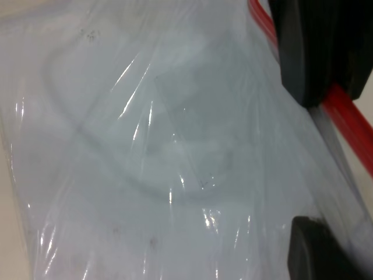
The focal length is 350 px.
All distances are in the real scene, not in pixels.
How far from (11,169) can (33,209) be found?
0.04m

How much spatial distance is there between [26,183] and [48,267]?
0.06m

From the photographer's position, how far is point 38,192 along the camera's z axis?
0.23 meters

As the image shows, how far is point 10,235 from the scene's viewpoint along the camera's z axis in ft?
0.75

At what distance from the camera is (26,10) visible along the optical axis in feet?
0.99

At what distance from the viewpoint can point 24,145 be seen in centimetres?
24.2

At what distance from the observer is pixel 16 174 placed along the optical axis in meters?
0.24

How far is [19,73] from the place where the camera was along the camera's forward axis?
0.916 feet

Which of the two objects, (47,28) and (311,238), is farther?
(47,28)

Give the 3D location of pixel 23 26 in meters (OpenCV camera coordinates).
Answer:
(-0.132, -0.096, 0.295)

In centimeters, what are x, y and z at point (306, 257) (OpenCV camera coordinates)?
(3.3, 3.1, 9.7)

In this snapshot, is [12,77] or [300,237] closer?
[300,237]

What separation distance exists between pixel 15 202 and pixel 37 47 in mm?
126

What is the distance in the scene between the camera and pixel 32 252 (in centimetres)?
22.1

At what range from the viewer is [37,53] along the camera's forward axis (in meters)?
0.28

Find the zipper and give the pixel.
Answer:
[350,117]
